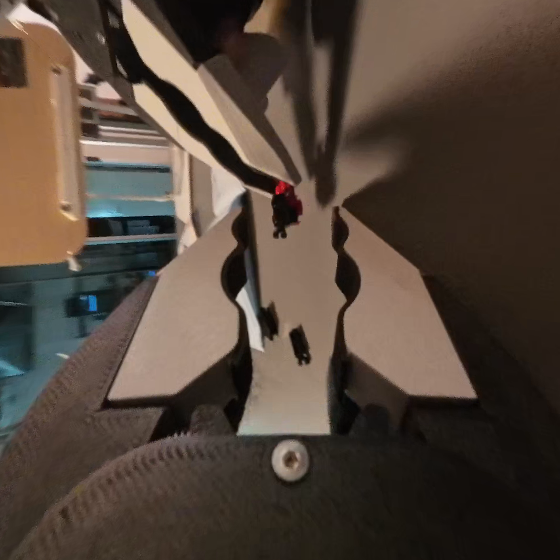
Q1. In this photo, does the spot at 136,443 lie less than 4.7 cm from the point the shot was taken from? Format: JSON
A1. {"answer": false}

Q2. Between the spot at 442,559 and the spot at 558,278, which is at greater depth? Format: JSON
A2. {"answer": "spot at 558,278"}

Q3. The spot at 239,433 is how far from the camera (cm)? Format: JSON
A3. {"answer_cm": 35.8}

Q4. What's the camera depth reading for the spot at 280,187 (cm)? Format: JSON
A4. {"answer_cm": 16.1}

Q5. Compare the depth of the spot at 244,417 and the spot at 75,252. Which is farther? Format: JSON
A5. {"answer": "spot at 75,252"}

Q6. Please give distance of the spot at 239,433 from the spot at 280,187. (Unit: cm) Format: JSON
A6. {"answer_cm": 28.7}

